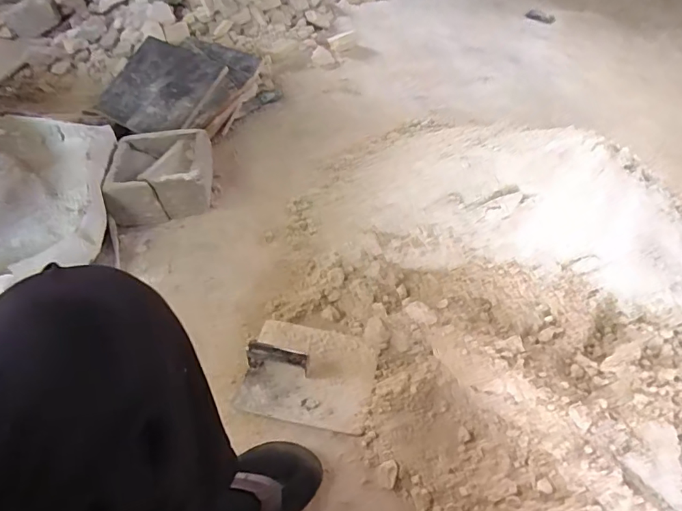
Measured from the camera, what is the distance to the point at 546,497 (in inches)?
24.83

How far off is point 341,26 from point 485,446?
1.417 m

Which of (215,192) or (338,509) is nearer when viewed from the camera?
(338,509)

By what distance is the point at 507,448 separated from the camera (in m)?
0.695

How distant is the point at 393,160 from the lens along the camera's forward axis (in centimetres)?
106.1

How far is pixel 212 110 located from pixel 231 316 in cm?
51.3

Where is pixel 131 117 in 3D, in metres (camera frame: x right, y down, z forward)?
(-0.476, -0.313, 1.113)

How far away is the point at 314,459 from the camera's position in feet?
2.289

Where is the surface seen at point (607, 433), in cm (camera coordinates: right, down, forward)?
(36.0, 24.0, 66.1)

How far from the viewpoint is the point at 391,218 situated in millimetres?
908

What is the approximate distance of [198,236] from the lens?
0.972 m

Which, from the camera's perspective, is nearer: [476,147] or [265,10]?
[476,147]

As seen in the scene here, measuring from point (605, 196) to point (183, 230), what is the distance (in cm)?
77.2

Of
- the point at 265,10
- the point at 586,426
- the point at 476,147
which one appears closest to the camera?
the point at 586,426

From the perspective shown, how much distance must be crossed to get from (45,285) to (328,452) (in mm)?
536

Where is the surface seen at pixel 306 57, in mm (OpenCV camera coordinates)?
(-102, -594, 1466)

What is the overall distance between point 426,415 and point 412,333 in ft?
0.445

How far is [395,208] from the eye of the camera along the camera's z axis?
0.908m

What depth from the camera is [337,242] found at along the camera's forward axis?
92.8 cm

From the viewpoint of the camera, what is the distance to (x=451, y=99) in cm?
141.0

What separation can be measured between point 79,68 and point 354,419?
1.207 meters

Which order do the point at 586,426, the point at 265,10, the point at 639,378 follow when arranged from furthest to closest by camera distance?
the point at 265,10 > the point at 639,378 > the point at 586,426

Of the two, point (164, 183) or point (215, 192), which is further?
point (215, 192)
